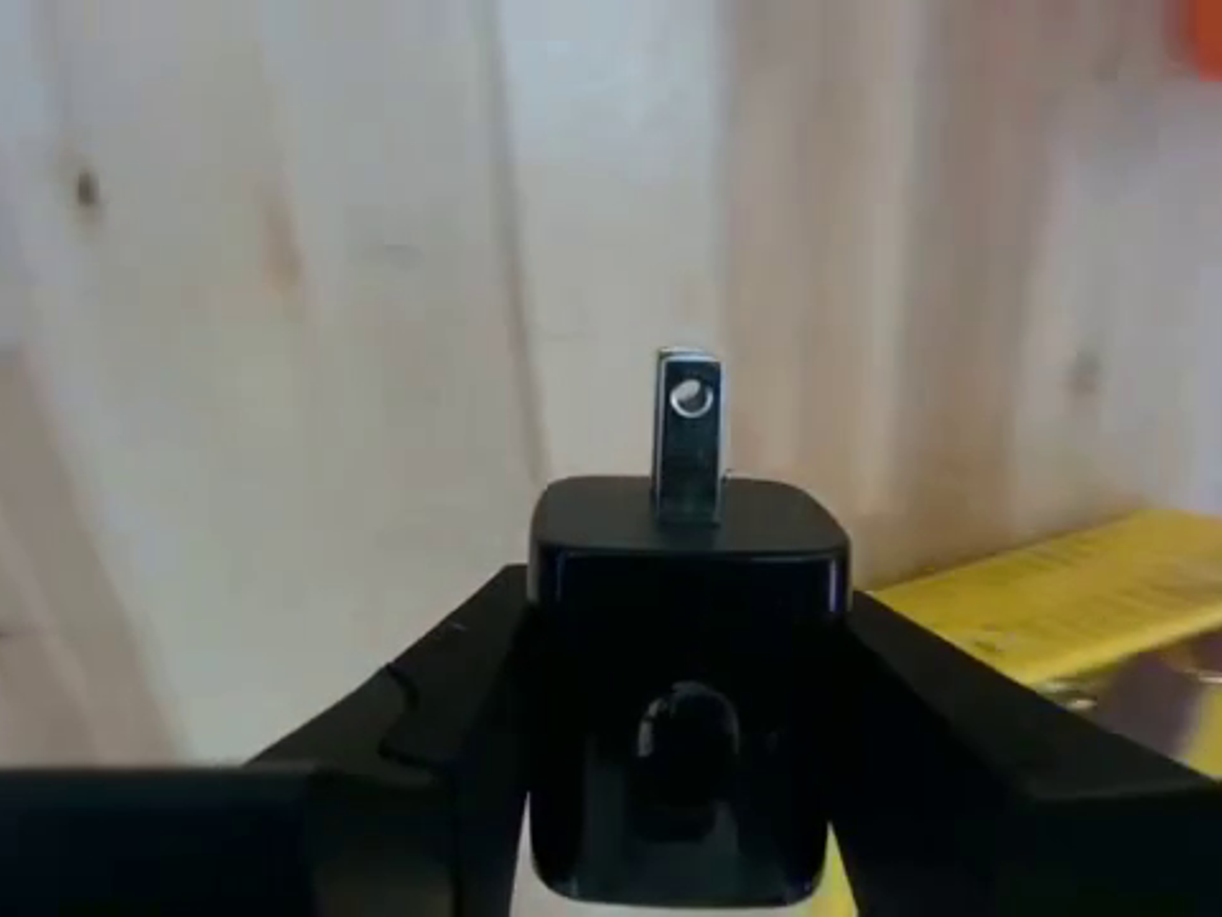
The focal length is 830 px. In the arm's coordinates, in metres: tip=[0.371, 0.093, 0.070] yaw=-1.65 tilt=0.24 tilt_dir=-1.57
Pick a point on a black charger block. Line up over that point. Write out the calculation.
Black charger block: at (688, 663)
Where the gripper would land: (670, 604)
Offset right in the image ≈ -0.007 m (measured parallel to the ground, though from here the point appears right of the landing spot)
Offset up in the image ≈ 0.008 m (measured parallel to the ground, though from here the point appears below the landing spot)
Image right, in the arm's axes = (cos(yaw), sin(yaw)) = (cos(-1.65), sin(-1.65)) = (-0.079, -0.997)
Image up, in the arm's axes = (-sin(yaw), cos(yaw)) = (0.997, -0.079)
Move = offset right × image right + offset up × image up = -0.007 × (-0.079, -0.997) + 0.008 × (0.997, -0.079) = (0.009, 0.006) m
Target = tip + move = (0.371, 0.093) + (0.009, 0.006) = (0.380, 0.099) m
Distance to move = √(0.009² + 0.006²) = 0.011 m
Lined up before the move (within 0.02 m)? 0.011 < 0.02, so yes
